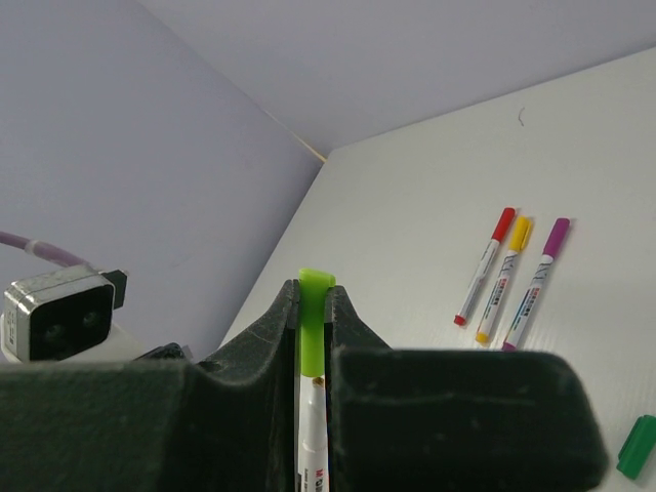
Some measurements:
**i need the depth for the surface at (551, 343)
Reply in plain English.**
It's about 33.4 centimeters away.

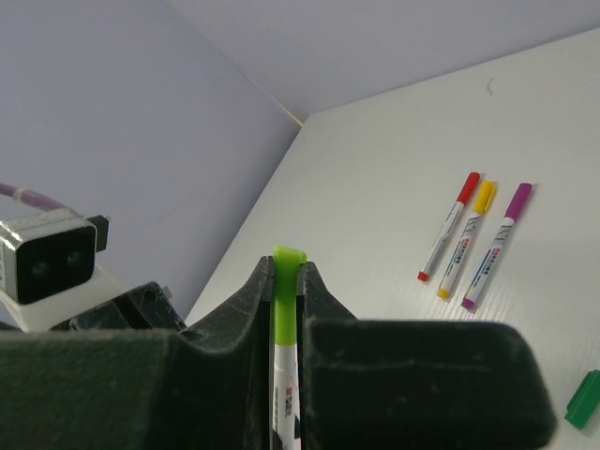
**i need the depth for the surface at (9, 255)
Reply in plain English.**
It's about 17.6 centimeters away.

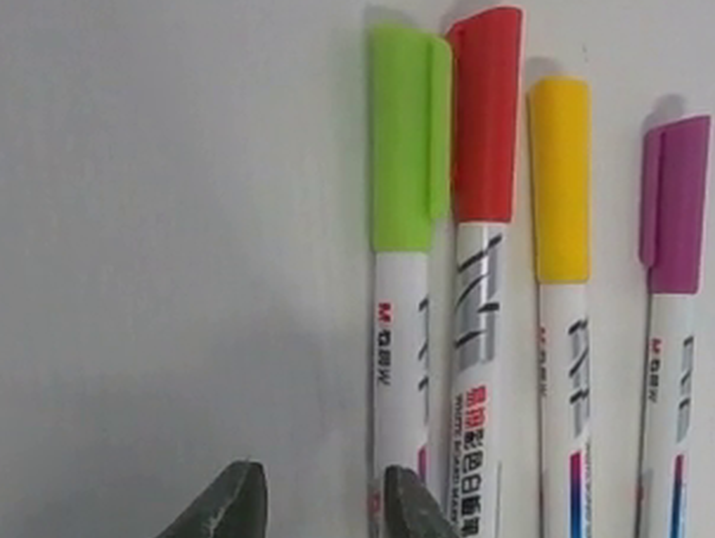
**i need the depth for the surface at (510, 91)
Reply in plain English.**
It's about 18.4 centimeters away.

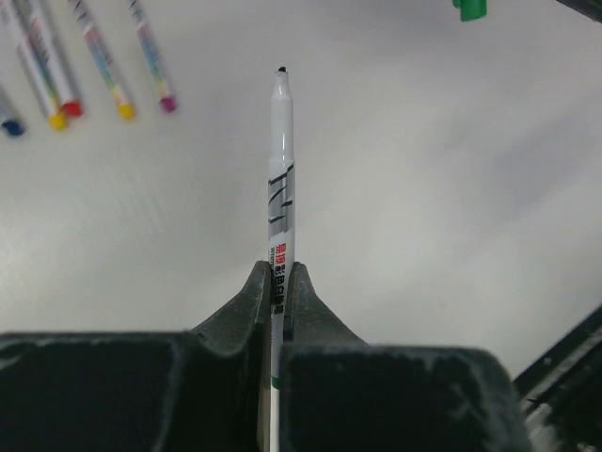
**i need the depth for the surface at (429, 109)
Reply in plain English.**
It's about 34.3 centimeters away.

